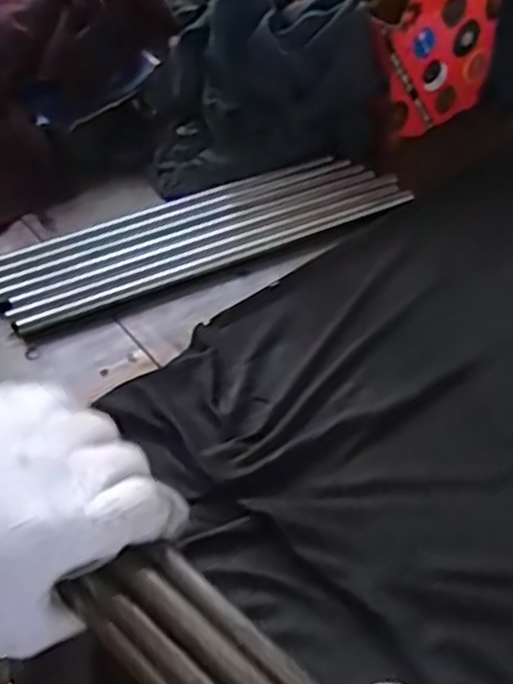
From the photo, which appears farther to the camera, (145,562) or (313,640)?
(313,640)

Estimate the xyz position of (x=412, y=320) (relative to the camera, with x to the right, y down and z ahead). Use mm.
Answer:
(116, -16, 555)

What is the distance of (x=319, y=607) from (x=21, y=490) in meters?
0.203

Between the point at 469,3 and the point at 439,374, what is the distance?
1.115 feet

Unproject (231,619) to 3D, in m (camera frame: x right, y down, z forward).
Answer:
(-0.011, 0.115, 0.301)

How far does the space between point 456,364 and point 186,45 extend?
40.2 cm

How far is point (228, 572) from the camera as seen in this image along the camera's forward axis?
432 millimetres

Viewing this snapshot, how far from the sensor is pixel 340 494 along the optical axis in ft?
1.520

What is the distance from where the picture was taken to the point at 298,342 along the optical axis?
0.552 metres

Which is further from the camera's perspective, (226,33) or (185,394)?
(226,33)

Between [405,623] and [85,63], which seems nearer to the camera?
[405,623]

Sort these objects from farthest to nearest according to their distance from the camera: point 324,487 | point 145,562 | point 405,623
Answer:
point 324,487
point 405,623
point 145,562

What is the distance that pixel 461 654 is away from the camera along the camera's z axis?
0.393 metres

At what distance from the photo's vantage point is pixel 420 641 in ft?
1.306

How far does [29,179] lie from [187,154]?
15.1cm

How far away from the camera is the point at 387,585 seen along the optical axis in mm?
417

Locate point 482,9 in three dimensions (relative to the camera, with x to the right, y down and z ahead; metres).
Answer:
(0.198, -0.291, 0.661)

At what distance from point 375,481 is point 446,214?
26.9cm

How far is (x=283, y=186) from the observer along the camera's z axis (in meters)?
0.661

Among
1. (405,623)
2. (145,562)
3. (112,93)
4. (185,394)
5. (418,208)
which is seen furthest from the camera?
(112,93)

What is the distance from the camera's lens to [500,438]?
1.589ft

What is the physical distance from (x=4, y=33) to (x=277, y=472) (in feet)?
1.638

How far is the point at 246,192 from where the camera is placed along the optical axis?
0.656 meters
